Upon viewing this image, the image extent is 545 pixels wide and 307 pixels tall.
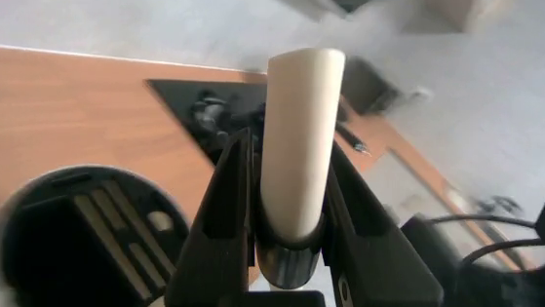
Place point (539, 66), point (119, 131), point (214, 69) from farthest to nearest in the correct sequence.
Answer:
point (539, 66) > point (214, 69) > point (119, 131)

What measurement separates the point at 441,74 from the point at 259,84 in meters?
1.175

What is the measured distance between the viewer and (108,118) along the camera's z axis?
1.946ft

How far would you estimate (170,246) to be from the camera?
249mm

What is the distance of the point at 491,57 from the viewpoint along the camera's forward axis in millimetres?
1700

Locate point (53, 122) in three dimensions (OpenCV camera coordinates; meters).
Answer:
(-0.360, -0.051, 0.498)

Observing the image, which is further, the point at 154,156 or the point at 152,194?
the point at 154,156

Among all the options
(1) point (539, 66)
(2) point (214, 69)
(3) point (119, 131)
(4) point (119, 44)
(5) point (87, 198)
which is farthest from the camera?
(1) point (539, 66)

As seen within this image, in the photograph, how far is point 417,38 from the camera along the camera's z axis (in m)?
1.777

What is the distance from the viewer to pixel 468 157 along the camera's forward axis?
1822 mm

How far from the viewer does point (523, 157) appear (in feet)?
5.673

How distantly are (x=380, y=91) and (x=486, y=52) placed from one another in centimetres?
61.8

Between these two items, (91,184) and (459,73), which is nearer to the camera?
(91,184)

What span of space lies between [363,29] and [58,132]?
55.44 inches

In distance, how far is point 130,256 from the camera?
0.223 metres

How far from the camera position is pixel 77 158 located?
1.585 feet

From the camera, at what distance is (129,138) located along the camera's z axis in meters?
0.593

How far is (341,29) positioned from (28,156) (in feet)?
4.182

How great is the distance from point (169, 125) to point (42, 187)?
0.511m

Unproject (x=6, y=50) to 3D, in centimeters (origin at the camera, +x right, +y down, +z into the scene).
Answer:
(-47.2, -18.3, 53.4)

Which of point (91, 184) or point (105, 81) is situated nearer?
point (91, 184)

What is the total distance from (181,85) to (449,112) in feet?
5.216

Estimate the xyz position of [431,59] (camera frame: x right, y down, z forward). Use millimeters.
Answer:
(889, -526, 1807)
